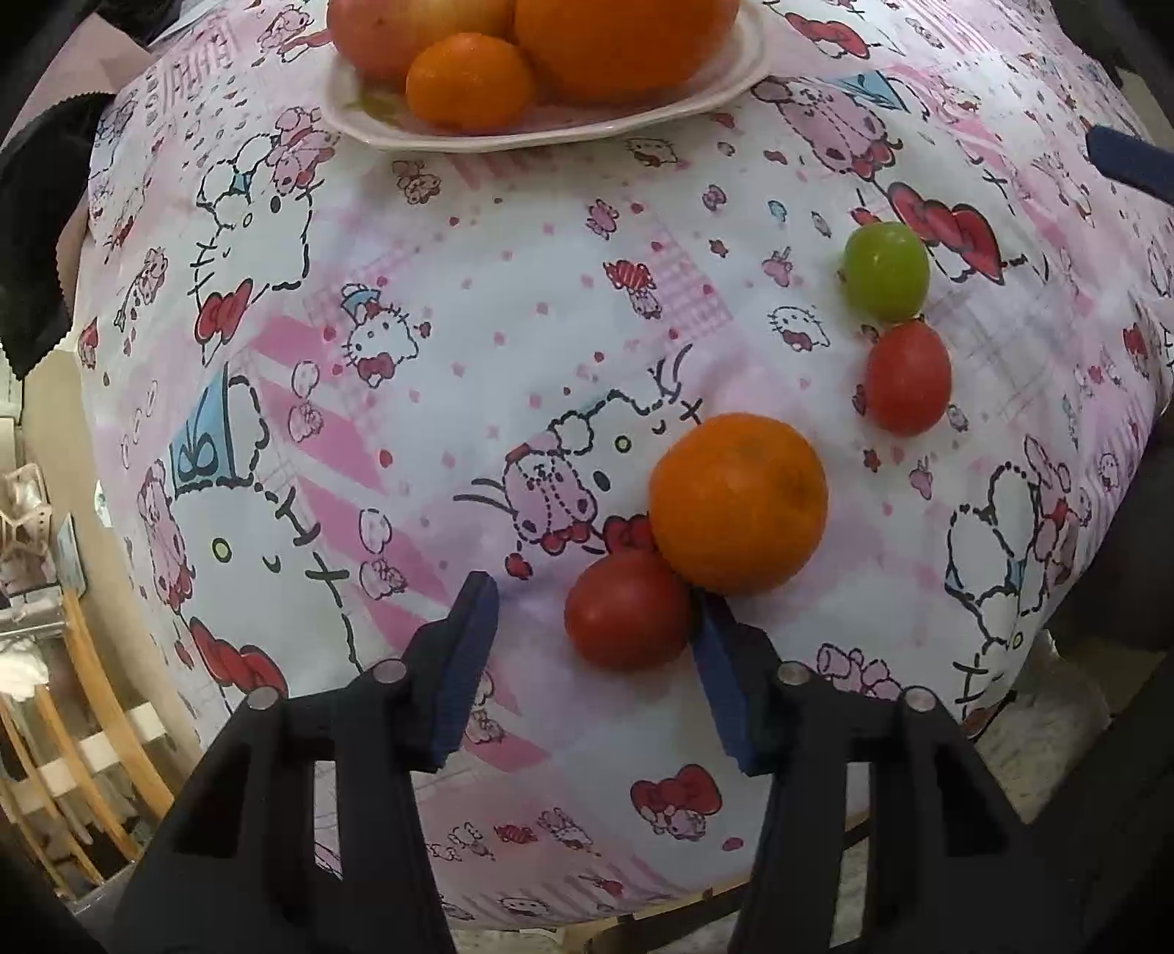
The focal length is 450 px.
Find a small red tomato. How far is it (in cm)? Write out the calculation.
Position in the image: (630, 609)
Edge pixels: (563, 617), (691, 605)
Size in pixels = sqrt((691 - 563)**2 + (617 - 605)**2) = 129 px
Real size ~ 3.1 cm
Distance from the camera = focal length * real size / size in pixels = 450 * 3.1 / 129 = 10.8 cm
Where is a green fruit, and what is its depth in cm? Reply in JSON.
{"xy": [885, 271], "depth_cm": 10.5}
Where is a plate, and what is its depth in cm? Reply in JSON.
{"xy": [557, 136], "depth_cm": 10.5}
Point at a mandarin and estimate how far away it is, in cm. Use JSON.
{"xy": [737, 503], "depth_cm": 8.5}
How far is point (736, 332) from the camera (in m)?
0.126
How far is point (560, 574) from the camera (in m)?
0.121
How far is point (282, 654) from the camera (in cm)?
12.3
